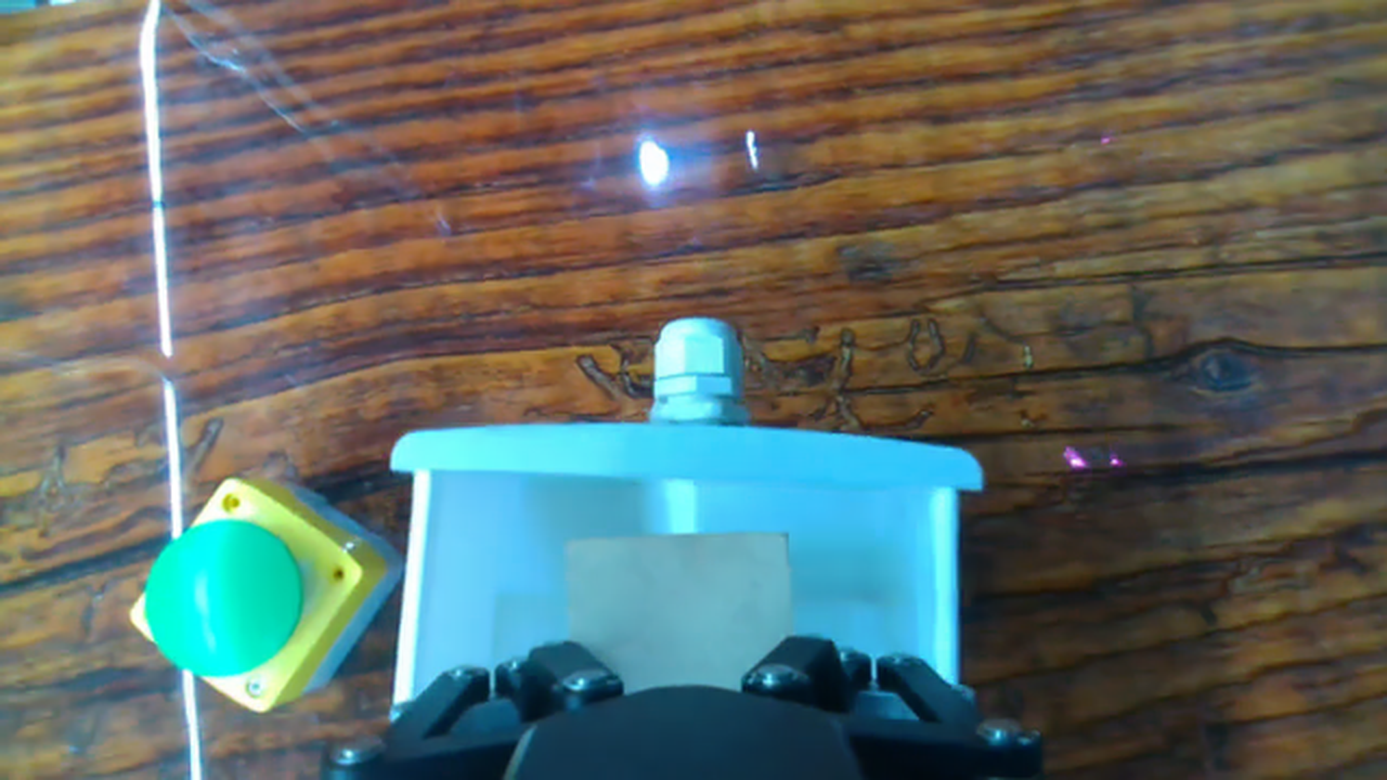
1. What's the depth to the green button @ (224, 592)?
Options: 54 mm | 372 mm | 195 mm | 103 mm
372 mm
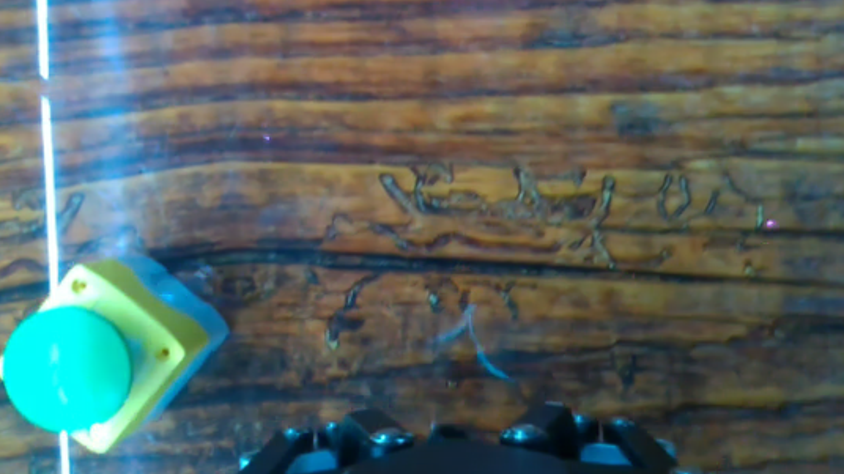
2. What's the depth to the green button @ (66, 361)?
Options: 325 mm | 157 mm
325 mm
